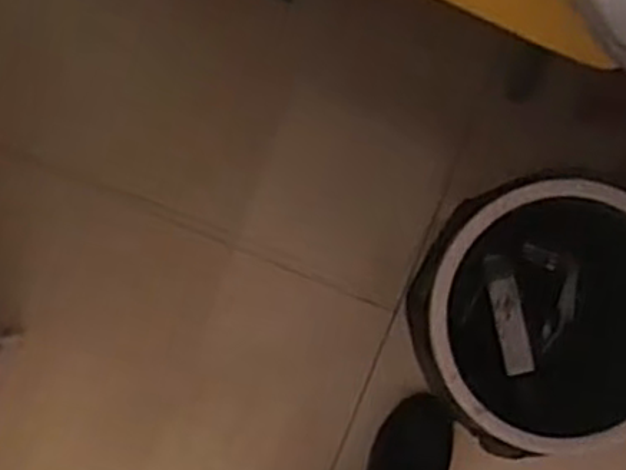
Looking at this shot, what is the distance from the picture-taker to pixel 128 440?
128.2 cm

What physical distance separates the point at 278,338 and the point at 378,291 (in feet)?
0.48

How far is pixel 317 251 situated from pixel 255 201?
3.84 inches

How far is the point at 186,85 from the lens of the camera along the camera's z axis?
3.972 ft

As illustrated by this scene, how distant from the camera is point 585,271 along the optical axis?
3.579 ft

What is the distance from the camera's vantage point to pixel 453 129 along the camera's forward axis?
115.3cm

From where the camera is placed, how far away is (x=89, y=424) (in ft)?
4.20

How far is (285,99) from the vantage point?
120.0cm

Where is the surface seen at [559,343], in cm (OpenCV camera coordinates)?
(29.1, 12.6, 111.2)

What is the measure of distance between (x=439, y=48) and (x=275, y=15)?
19.0 cm

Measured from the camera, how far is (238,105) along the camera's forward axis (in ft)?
3.98

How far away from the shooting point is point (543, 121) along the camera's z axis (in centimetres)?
110.4

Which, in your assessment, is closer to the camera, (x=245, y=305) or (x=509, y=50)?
(x=509, y=50)

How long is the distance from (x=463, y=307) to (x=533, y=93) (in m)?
0.26

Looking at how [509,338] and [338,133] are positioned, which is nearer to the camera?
[509,338]

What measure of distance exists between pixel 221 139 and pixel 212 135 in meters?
0.01

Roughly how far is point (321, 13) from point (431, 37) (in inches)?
5.05

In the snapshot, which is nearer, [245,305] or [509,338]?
[509,338]

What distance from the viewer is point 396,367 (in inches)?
44.92

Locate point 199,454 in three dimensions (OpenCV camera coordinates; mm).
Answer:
(-147, 288, 1277)

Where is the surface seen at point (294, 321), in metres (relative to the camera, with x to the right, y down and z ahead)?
(-0.023, 0.114, 1.275)
